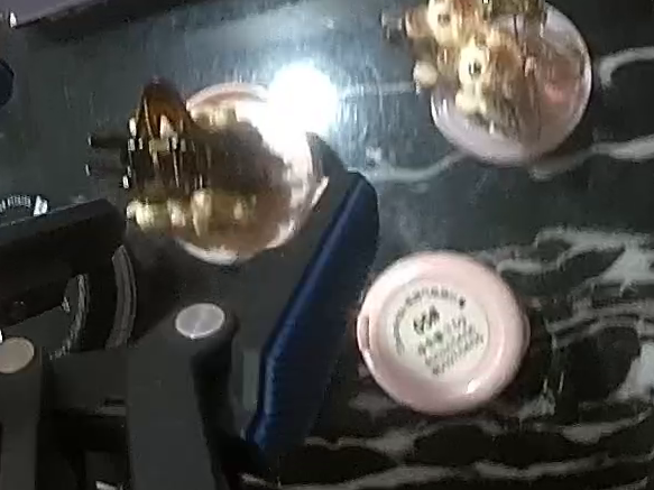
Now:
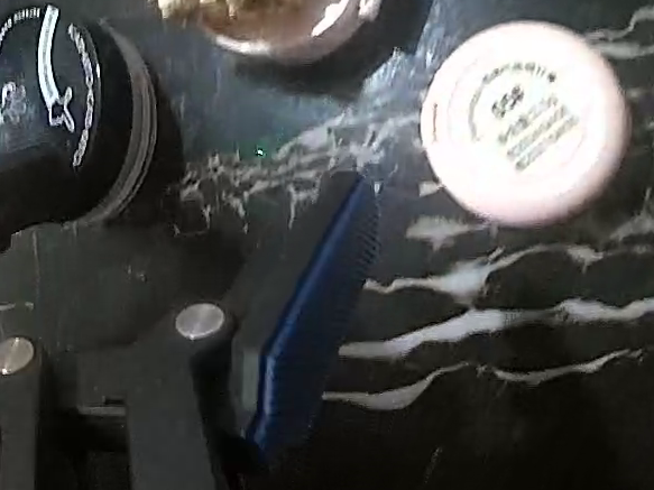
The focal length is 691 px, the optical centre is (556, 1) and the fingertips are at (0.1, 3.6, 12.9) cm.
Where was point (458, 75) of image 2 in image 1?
[386, 296]
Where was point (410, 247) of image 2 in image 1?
[351, 414]
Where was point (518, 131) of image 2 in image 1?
[434, 344]
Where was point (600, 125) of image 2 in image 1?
[501, 341]
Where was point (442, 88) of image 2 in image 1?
[373, 304]
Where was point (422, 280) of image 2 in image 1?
[361, 441]
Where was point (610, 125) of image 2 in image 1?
[510, 342]
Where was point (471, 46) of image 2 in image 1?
[397, 271]
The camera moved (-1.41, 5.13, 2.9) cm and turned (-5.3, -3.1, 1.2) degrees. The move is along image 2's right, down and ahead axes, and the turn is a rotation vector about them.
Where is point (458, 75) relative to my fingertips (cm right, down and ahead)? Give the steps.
In image 1: (386, 296)
Lens distortion: too large to triangulate
Depth ~ 16.4 cm
Right of the camera = (x - centre x) * depth / focal length = (458 - 556) * 16.4 / 691 = -2.3 cm
Down from the camera = (y - centre y) * depth / focal length = (75 - 1) * 16.4 / 691 = 1.8 cm
Offset = (right, down, depth) - fingertips = (-2.3, 1.8, 16.4) - (0.1, 3.6, 12.9) = (-2.4, -1.8, 3.5) cm
Between the fingers? no
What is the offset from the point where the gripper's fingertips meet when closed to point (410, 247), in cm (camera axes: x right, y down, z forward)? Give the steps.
In image 1: (351, 414)
Lens distortion: too large to triangulate
Depth ~ 17.2 cm
Right of the camera ~ -3.9 cm
Down from the camera ~ 6.5 cm
Offset = (right, down, depth) - fingertips = (-3.9, 6.5, 17.2) - (0.1, 3.6, 12.9) = (-4.0, 2.9, 4.3) cm
Between the fingers? no
